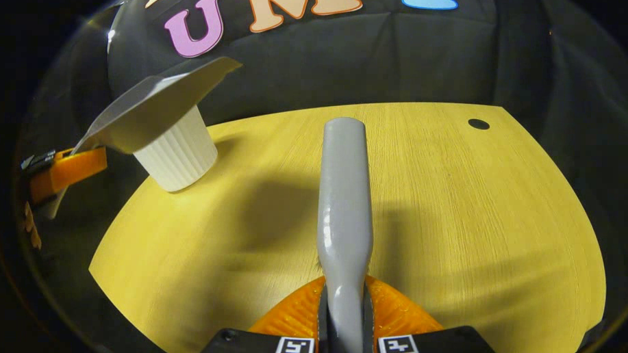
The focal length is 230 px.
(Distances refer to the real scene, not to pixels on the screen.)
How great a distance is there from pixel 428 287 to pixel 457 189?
148 millimetres

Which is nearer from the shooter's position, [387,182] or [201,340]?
[201,340]

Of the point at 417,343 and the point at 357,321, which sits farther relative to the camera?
the point at 357,321

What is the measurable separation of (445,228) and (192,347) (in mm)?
319

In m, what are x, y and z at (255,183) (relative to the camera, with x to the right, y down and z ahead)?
(-0.090, 0.010, 0.342)

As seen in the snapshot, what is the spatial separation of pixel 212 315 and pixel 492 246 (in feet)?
1.019

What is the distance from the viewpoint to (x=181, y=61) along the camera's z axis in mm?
607

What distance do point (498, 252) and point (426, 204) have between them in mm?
106

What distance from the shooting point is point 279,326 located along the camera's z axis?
0.079 metres

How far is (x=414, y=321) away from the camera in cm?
7.4

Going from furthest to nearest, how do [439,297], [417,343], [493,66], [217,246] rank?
[493,66] > [217,246] > [439,297] > [417,343]

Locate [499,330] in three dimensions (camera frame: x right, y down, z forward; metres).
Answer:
(0.159, 0.146, 0.097)

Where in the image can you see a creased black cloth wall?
[386,53]

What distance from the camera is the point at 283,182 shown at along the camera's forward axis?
0.331 m

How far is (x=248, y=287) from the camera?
7.99 inches

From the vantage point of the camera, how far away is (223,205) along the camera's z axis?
1.041ft

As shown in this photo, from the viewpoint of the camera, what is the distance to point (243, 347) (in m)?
0.056

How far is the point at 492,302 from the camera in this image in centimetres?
12.3
